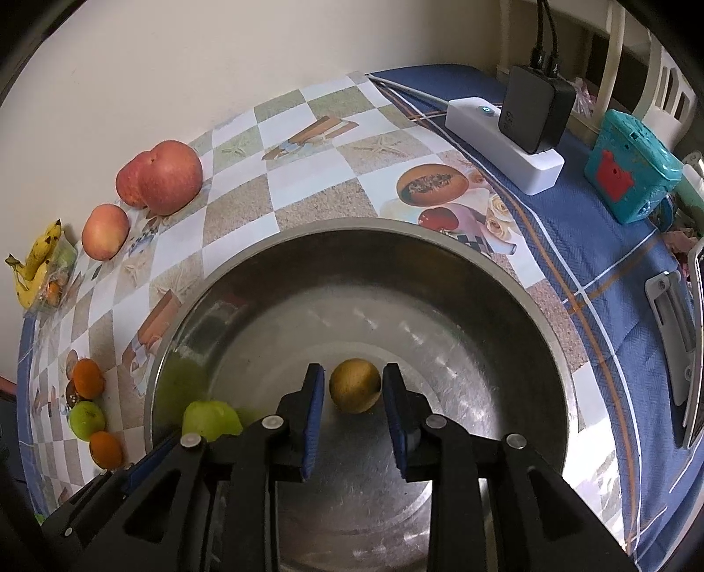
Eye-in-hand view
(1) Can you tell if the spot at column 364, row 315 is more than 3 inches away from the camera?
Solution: yes
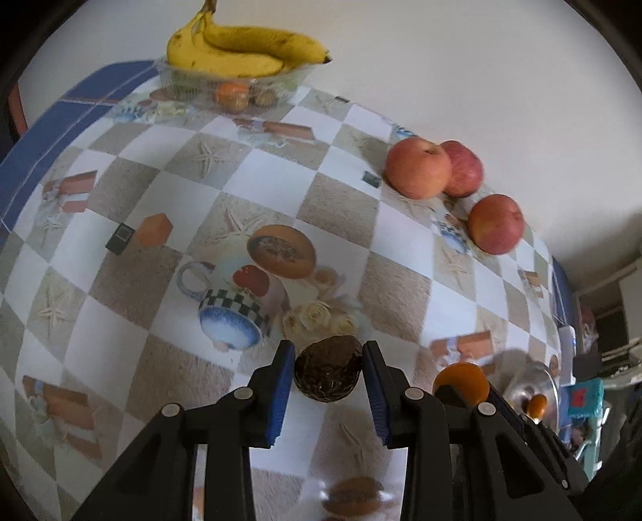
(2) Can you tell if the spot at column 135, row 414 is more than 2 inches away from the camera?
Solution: yes
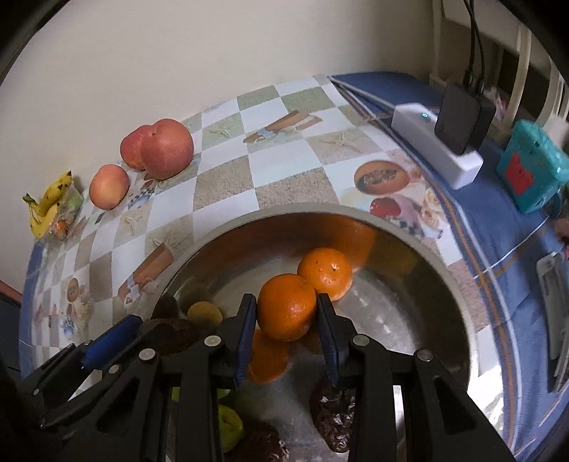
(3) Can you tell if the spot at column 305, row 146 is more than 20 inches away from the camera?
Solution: no
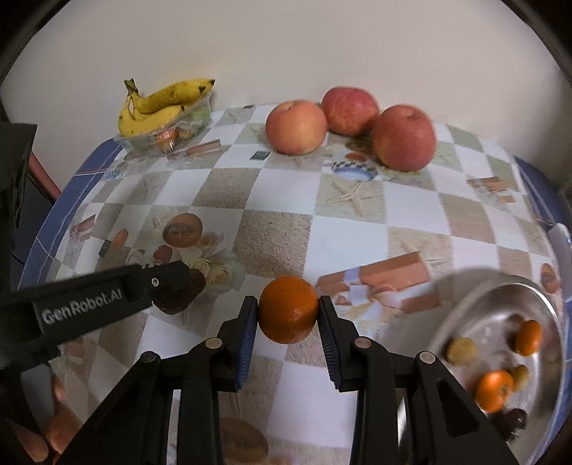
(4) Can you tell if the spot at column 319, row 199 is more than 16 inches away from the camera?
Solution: no
